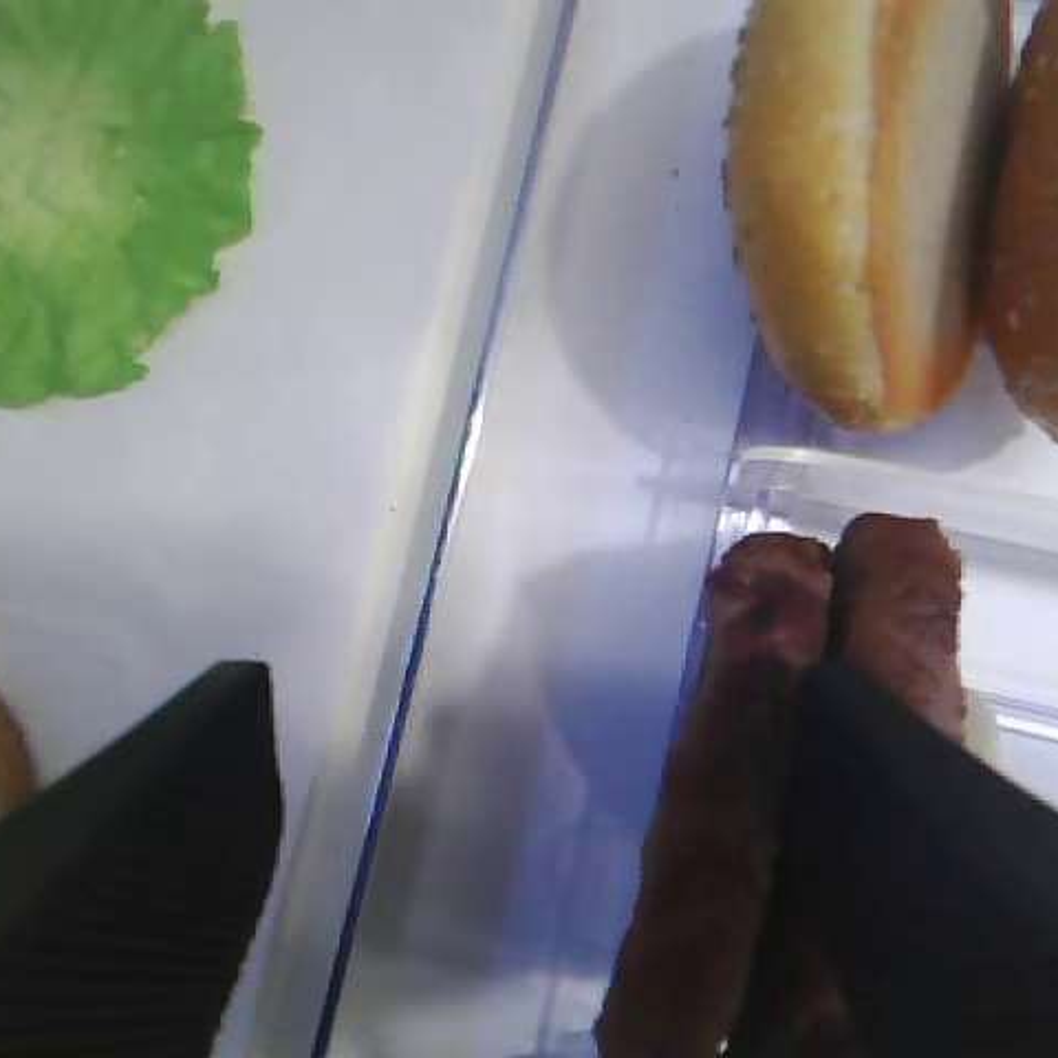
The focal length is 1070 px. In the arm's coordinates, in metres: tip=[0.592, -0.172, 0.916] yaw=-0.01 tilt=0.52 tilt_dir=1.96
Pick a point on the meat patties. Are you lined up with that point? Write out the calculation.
Meat patties: pixel (768, 774)
Where the gripper would land: (643, 665)
Error right in the image ≈ 0.025 m
Error up in the image ≈ -0.006 m
Image right, in the arm's axes = (cos(yaw), sin(yaw)) = (cos(-0.01), sin(-0.01)) = (1.000, -0.010)
Image up, in the arm's axes = (-sin(yaw), cos(yaw)) = (0.010, 1.000)
Move = error right × image right + error up × image up = 0.025 × (1.000, -0.010) + (-0.006) × (0.010, 1.000) = (0.025, -0.006) m
Goal = tip + move = (0.592, -0.172) + (0.025, -0.006) = (0.617, -0.178) m
Length of the move = √(0.025² + (-0.006)²) = 0.026 m
Lined up (within 0.02 m)? 0.026 ≥ 0.02, so no
